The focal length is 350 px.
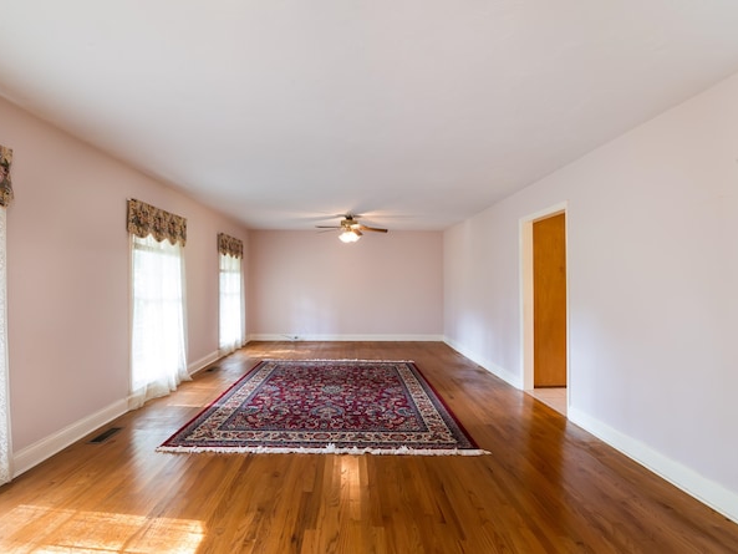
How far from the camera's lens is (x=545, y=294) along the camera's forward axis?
4.50 m

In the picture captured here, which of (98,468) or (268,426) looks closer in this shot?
(98,468)

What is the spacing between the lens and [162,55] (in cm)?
178

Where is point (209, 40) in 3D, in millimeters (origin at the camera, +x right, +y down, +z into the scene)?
(-774, -1145, 1675)

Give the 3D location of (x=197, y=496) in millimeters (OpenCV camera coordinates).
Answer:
(-1066, 1356, 2139)

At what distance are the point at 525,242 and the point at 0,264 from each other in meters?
4.87

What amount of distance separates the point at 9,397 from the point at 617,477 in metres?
4.14

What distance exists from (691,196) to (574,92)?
1026mm

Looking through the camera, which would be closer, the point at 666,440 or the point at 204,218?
the point at 666,440

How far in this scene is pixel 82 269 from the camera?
298cm

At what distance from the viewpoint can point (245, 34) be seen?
1.64 metres

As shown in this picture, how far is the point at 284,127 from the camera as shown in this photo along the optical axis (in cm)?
262

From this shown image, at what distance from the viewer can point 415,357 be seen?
6297 mm

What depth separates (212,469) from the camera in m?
2.44

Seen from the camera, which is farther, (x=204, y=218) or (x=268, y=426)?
(x=204, y=218)

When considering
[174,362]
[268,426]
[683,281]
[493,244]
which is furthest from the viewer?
[493,244]

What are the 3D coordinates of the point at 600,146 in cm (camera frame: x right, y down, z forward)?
(199, -113, 303)

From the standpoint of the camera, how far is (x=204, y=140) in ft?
9.36

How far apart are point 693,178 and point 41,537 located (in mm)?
4291

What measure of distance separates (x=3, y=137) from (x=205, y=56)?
167 centimetres

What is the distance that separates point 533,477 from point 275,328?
649 cm

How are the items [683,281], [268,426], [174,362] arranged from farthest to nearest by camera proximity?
[174,362]
[268,426]
[683,281]

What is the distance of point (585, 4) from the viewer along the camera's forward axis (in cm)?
148
